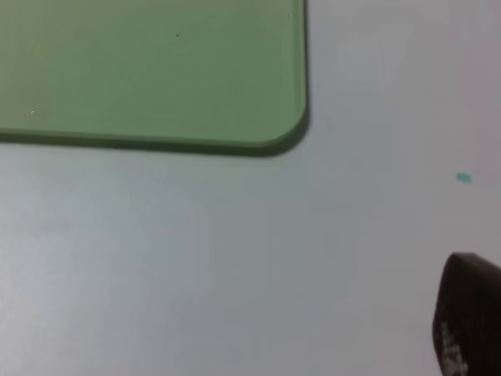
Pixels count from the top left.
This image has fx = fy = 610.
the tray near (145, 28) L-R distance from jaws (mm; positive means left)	+27
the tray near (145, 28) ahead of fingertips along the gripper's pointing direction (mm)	313
